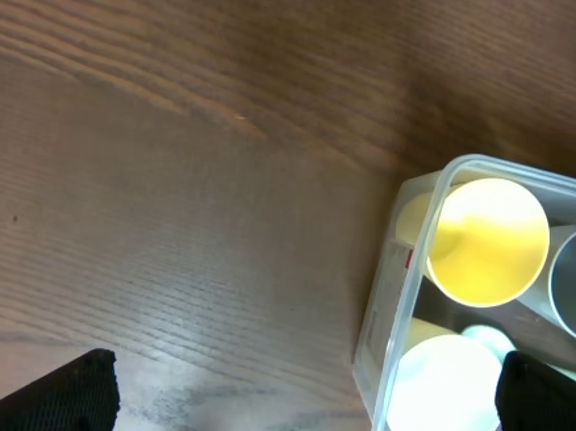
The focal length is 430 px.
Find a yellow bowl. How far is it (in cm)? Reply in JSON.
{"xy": [487, 259], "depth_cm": 28.6}
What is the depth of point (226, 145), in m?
0.312
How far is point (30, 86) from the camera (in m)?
0.293
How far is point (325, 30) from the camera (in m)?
0.315
